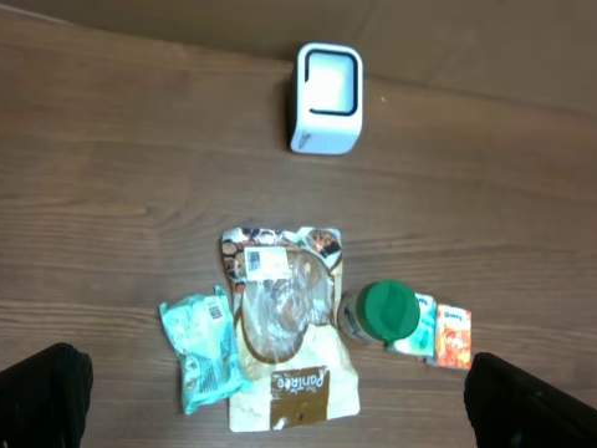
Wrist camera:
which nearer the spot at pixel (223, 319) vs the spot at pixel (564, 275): The spot at pixel (223, 319).
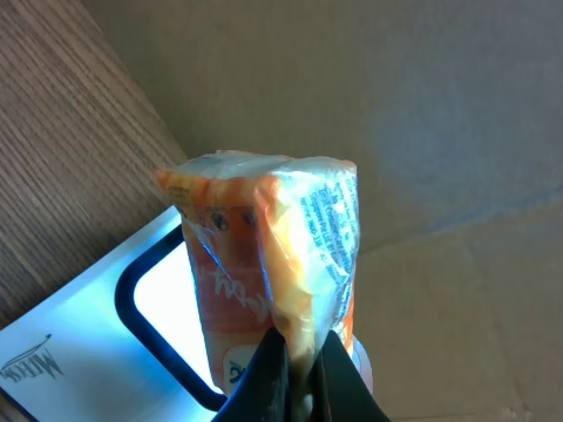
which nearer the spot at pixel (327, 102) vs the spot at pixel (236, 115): The spot at pixel (327, 102).
